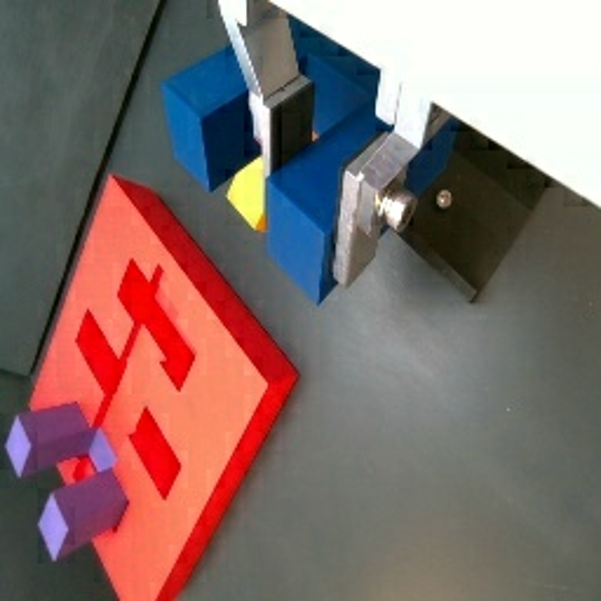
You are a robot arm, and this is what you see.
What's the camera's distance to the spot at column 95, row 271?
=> 36.5 cm
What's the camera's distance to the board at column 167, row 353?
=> 34.1 cm
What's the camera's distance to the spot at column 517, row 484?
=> 24.2 cm
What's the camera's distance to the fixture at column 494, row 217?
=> 24.4 cm
